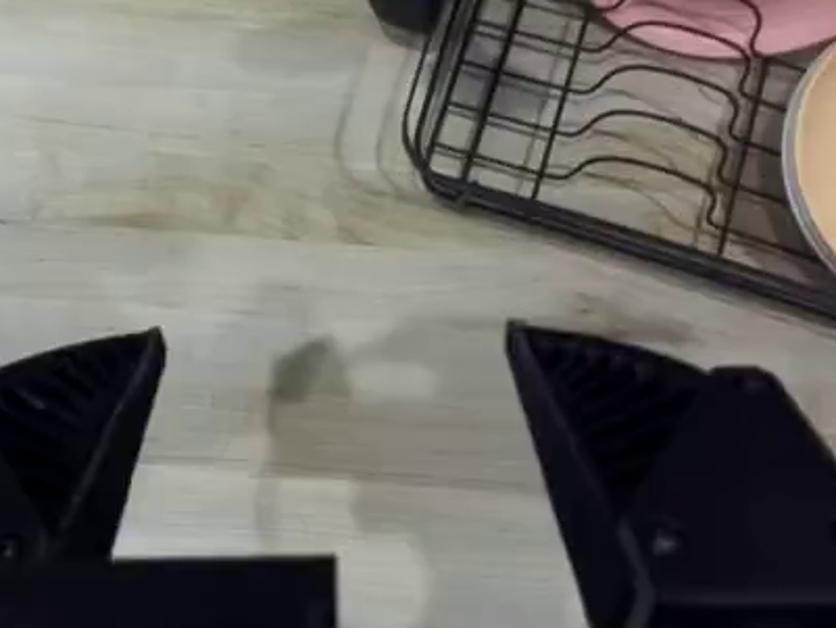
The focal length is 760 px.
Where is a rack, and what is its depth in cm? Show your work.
Location: (586, 134)
Endpoints: (682, 270), (762, 20)
Size in the image = √((762 - 682)² + (270 - 20)²) = 262 px
Physical size ≈ 14.7 cm
Depth = focal length × physical size / size in the image = 760 × 14.7 / 262 = 42.6 cm
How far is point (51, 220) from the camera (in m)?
0.463
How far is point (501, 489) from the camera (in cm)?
43.5
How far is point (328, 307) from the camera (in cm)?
45.2
